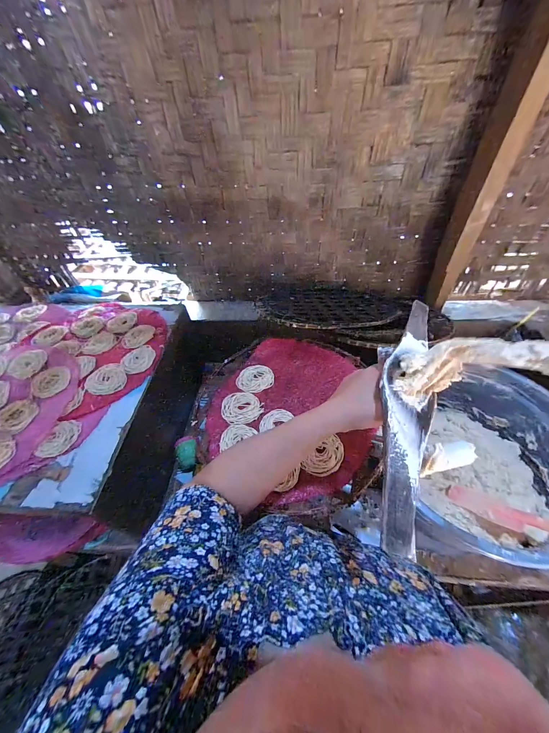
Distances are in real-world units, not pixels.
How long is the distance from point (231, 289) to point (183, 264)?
17.6 centimetres

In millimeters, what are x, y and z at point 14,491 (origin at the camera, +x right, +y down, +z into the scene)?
(-414, 199, 437)

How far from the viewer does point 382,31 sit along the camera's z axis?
0.489 metres

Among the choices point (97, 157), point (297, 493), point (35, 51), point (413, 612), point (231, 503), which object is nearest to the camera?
point (413, 612)

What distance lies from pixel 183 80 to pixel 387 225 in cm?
56.5

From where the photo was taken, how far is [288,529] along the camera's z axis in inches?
12.94

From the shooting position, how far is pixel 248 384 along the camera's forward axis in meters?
0.593

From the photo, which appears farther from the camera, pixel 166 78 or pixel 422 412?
pixel 166 78

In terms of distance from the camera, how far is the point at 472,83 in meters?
0.527

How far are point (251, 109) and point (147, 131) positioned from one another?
24.9cm

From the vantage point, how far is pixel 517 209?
71.4cm

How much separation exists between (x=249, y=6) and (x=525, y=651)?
1872 mm

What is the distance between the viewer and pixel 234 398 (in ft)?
1.872

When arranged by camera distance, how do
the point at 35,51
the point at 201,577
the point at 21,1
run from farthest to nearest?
the point at 35,51 > the point at 21,1 > the point at 201,577

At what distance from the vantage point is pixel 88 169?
0.726 metres

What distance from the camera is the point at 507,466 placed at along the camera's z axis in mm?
573

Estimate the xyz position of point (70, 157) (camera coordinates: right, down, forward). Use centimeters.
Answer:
(-52.4, -53.7, 70.7)

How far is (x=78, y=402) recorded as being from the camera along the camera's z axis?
542 millimetres

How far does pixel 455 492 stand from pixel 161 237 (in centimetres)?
101.1

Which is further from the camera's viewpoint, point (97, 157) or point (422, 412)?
point (97, 157)

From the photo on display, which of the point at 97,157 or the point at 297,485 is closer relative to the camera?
the point at 297,485

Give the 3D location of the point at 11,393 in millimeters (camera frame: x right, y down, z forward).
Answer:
(-553, 57, 578)

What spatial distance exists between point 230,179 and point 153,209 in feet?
0.829
